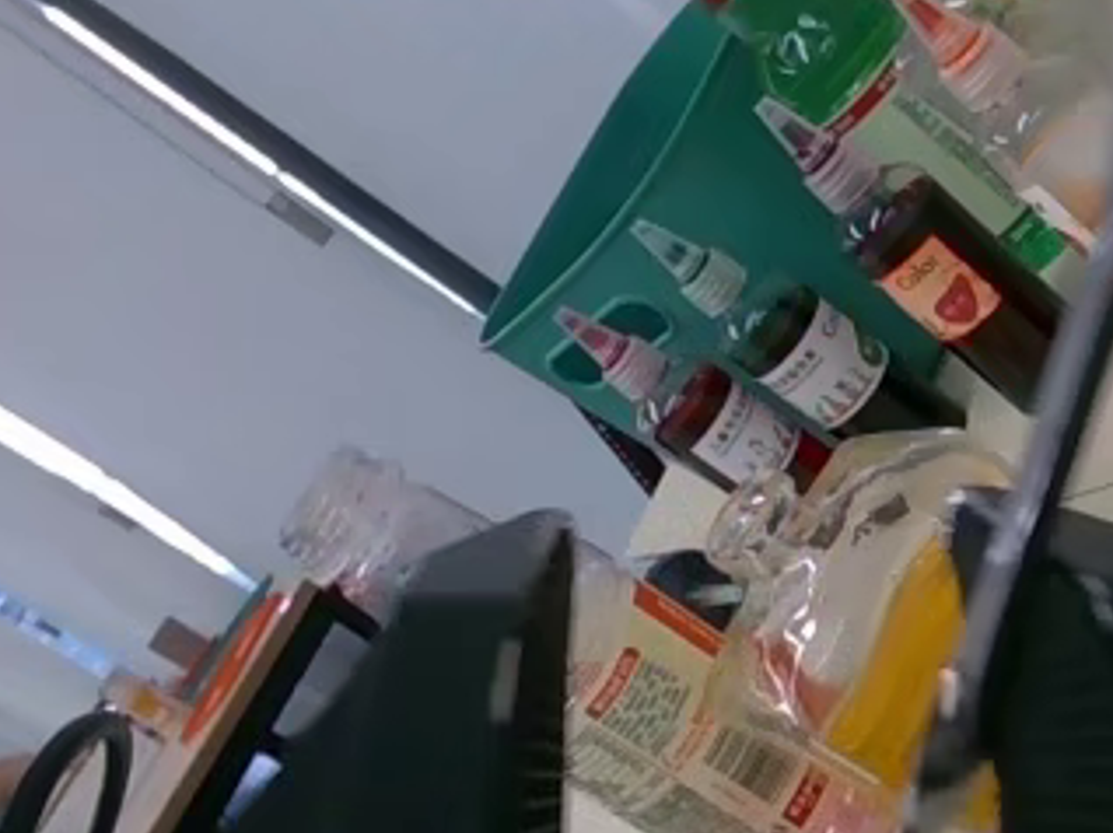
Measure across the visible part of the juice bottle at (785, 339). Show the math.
Actual size ≈ 3.7 cm
Edges: (756, 379), (817, 297)
Size in pixels = √((817 − 756)² + (379 − 297)²) = 102 px
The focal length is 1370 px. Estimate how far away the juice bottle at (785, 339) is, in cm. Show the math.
Distance from the camera = focal length × actual size ÷ size in pixels = 1370 × 3.7 ÷ 102 = 49.7 cm
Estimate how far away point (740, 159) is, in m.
0.526
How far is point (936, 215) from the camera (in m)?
0.445
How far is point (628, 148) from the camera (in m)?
0.710
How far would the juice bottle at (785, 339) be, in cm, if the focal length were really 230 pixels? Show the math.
Distance from the camera = focal length × actual size ÷ size in pixels = 230 × 3.7 ÷ 102 = 8.3 cm
